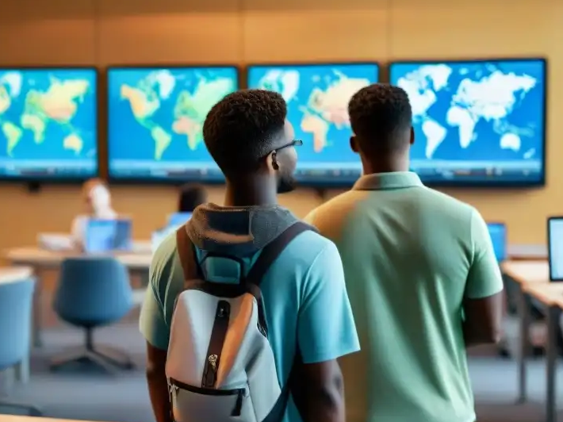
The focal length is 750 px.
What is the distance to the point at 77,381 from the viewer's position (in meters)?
4.97

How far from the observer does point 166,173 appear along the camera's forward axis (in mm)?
6699

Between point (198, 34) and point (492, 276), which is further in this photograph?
point (198, 34)

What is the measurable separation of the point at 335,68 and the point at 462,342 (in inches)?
193

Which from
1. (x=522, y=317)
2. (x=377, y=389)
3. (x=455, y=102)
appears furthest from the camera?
(x=455, y=102)

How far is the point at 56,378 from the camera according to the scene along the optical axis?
16.5ft

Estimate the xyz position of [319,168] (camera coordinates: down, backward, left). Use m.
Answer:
(-0.37, -6.47, -0.33)

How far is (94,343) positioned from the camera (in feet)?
19.3

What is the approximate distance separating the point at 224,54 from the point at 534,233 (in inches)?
124

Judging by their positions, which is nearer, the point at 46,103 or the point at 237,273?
the point at 237,273

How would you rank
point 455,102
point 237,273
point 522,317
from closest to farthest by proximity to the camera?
1. point 237,273
2. point 522,317
3. point 455,102

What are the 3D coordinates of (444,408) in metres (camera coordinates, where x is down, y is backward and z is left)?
(0.44, -1.68, -0.37)

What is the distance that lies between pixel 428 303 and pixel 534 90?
4.97 m

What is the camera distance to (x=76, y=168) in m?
6.83

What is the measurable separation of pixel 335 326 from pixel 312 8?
5.60 m

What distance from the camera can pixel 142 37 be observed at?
22.4 ft

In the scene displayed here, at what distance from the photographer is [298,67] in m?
6.46

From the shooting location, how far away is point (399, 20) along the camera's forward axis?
21.1 feet

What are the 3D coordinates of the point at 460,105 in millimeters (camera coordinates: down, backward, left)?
(-888, -6234, -1500)

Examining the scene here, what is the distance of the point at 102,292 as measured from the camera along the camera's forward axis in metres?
5.00

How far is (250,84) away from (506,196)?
242cm

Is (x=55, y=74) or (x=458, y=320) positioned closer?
(x=458, y=320)

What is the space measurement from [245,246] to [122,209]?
19.1ft
